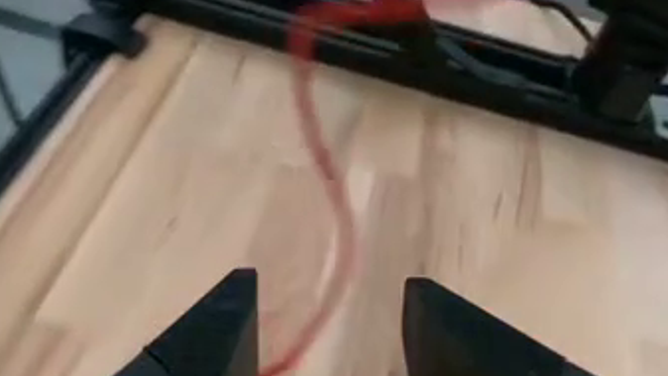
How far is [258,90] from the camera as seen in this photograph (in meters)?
0.456

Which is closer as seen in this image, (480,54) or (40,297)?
(40,297)

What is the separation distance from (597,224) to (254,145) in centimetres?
23.3

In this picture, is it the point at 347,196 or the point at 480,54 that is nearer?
the point at 347,196

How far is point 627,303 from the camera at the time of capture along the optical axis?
39.8 cm

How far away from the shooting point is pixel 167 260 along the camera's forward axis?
13.46 inches

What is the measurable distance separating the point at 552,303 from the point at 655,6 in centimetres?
20.1

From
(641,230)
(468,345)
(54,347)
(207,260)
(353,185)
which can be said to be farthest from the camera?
(641,230)

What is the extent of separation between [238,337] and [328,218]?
1.023 feet

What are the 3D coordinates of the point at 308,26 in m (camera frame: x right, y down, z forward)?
(-0.021, -0.126, 0.499)

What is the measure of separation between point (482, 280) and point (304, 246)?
107 mm

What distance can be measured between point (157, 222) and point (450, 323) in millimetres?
297

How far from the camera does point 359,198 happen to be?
0.406m

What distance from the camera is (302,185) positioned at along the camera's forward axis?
1.321 ft

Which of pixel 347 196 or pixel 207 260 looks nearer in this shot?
pixel 207 260

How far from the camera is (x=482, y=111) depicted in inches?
19.54

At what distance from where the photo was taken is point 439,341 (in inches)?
3.33

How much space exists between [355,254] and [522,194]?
0.136 meters

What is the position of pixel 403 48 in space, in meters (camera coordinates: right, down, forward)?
(0.050, -0.104, 0.484)

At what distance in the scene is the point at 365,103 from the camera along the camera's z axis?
18.60 inches

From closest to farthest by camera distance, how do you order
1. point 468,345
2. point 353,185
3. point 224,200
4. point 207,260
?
point 468,345
point 207,260
point 224,200
point 353,185

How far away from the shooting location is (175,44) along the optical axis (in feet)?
1.543

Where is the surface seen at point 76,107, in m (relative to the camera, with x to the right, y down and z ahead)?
(-0.168, -0.052, 0.403)
